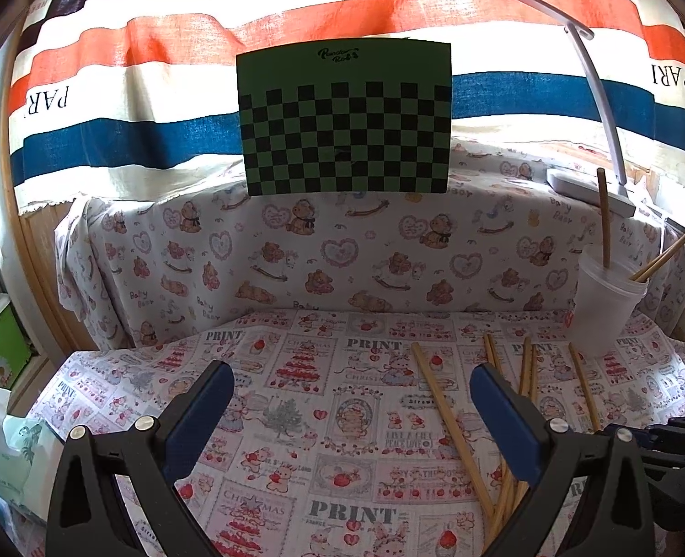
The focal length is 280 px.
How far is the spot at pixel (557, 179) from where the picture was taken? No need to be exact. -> 25 cm
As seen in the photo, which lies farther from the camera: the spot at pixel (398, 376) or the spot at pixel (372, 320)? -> The spot at pixel (372, 320)
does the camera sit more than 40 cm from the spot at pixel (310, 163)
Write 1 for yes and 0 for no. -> 0
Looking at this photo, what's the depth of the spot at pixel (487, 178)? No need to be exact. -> 29 cm
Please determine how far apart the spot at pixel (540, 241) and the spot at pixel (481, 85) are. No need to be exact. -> 22 cm
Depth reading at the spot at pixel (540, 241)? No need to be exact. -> 25 cm
